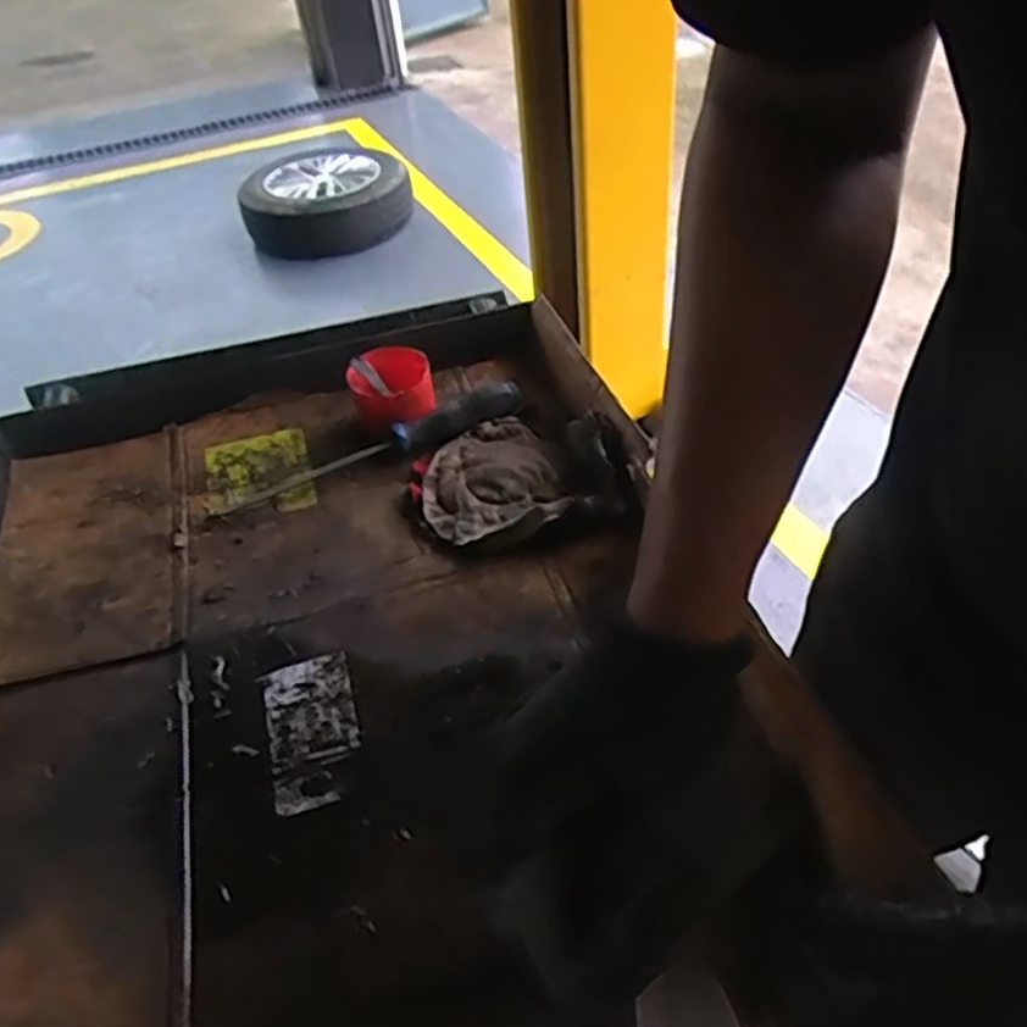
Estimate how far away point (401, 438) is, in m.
0.625
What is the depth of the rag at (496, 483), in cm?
59.8
